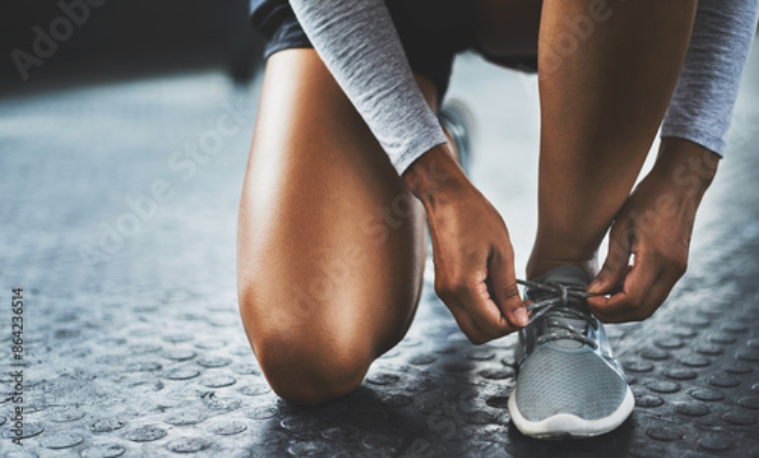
Q1. Find the distance between the white shoe sole located at (571,422) and the camera.
1: 96.8 centimeters
2: 29.0 centimeters
3: 53.0 centimeters
A1. 1

Q2. distance from camera to the grey sneaker located at (566,364)?
1: 61.1 centimeters
2: 100.8 centimeters
3: 37.0 centimeters
A2. 2

Q3. Estimate how far from the lens pixel (614,122) is.
1: 100.6 centimeters
2: 172.4 centimeters
A3. 1

Q4. i need the depth for pixel (573,273)
1: 65.2 centimeters
2: 176.9 centimeters
3: 107.4 centimeters
A4. 3

